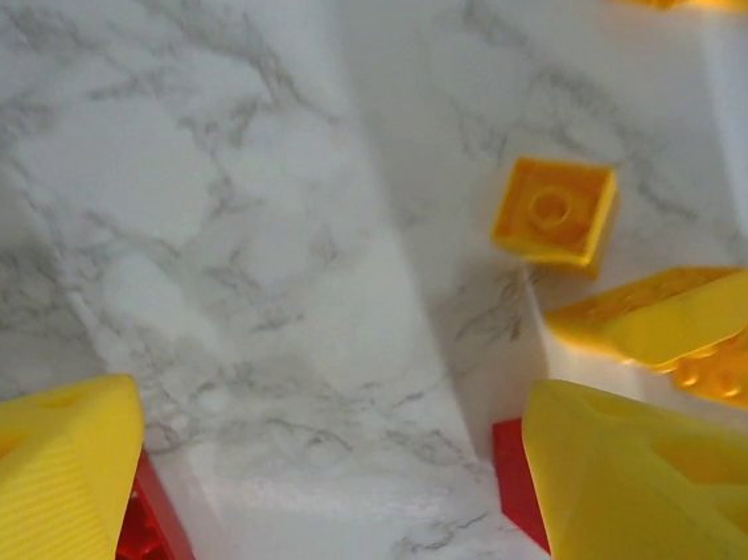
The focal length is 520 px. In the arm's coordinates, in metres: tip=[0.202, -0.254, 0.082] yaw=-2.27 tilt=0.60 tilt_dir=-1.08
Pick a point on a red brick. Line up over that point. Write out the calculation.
Red brick: pixel (517, 481)
Going straight down, the gripper lands at: (275, 339)
Offset right in the picture ≈ 0.078 m
Offset up in the picture ≈ -0.047 m
Picture right, in the arm's axes = (cos(yaw), sin(yaw)) = (cos(-2.27), sin(-2.27)) = (-0.644, -0.765)
Picture up, in the arm's axes = (-sin(yaw), cos(yaw)) = (0.765, -0.644)
Move = offset right × picture right + offset up × picture up = 0.078 × (-0.644, -0.765) + (-0.047) × (0.765, -0.644) = (-0.086, -0.029) m
New position = tip + move = (0.202, -0.254) + (-0.086, -0.029) = (0.116, -0.283) m
Distance to move = √((-0.086)² + (-0.029)²) = 0.091 m
Already lined up (within 0.02 m)? 0.091 ≥ 0.02, so no
